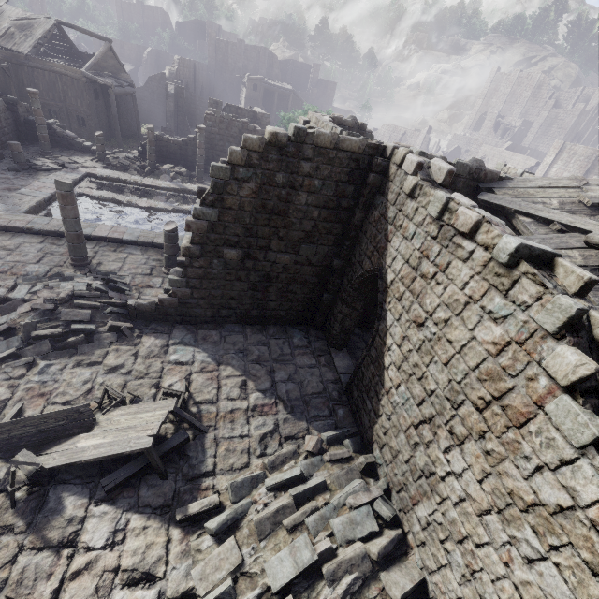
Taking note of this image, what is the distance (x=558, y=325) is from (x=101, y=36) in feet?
137

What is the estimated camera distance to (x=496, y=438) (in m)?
4.52

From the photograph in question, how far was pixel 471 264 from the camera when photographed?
208 inches

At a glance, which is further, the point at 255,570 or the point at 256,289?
the point at 256,289

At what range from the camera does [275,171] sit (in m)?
8.37

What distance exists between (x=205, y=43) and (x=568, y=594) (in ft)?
311

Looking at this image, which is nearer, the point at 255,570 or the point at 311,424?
the point at 255,570

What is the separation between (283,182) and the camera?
8.57m

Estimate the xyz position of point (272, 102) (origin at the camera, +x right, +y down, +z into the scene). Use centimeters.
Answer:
(-427, -3155, 4797)

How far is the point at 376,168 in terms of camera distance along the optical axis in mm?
8344

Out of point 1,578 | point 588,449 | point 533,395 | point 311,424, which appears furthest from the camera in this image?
point 311,424

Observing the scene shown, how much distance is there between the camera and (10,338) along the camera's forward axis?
27.6ft

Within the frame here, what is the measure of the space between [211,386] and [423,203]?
759cm

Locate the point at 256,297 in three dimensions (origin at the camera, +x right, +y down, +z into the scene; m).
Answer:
(-1.55, -0.09, 10.90)

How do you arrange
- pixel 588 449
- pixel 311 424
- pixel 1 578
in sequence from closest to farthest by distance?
pixel 588 449 → pixel 1 578 → pixel 311 424

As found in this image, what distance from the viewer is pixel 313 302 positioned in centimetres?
1154

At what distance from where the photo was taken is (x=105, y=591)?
523 centimetres

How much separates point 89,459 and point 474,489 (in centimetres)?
730

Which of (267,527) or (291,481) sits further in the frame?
(291,481)

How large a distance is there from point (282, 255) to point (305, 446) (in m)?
5.80

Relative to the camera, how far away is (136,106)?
3183 cm

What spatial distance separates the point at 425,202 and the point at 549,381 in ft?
13.8

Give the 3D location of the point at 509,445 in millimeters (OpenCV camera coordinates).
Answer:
(3025, 2109, 4312)
